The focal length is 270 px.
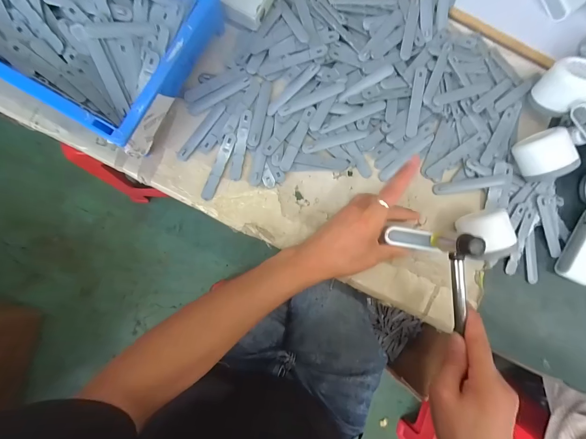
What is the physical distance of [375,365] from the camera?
46.1 centimetres

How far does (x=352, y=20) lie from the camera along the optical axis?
37.6 cm

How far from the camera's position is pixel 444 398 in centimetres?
27.8

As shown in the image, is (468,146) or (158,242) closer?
(468,146)

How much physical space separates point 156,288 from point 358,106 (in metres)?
0.98

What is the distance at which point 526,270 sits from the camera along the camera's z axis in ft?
1.27

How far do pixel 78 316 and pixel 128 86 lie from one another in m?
1.02

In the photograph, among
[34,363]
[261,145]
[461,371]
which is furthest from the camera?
[34,363]

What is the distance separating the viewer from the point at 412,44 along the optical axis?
1.236 ft

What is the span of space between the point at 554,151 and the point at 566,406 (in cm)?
68.0

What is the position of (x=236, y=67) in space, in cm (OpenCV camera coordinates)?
(-7.6, -20.4, 36.8)

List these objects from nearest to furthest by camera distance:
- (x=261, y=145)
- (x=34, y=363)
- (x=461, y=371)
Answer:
1. (x=461, y=371)
2. (x=261, y=145)
3. (x=34, y=363)

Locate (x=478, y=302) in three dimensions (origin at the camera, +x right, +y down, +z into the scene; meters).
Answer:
(0.252, 0.113, 0.372)

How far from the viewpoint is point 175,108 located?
360 millimetres

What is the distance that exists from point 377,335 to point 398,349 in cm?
10.9

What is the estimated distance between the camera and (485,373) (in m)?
0.28

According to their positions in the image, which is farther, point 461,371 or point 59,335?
point 59,335

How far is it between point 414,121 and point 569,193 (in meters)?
0.26

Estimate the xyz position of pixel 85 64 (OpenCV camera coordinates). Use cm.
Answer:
(-22.1, -16.5, 29.2)

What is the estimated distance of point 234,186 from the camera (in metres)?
0.37

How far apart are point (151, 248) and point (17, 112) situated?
2.430 ft

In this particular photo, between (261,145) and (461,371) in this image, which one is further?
(261,145)

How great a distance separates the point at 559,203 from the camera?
388 millimetres
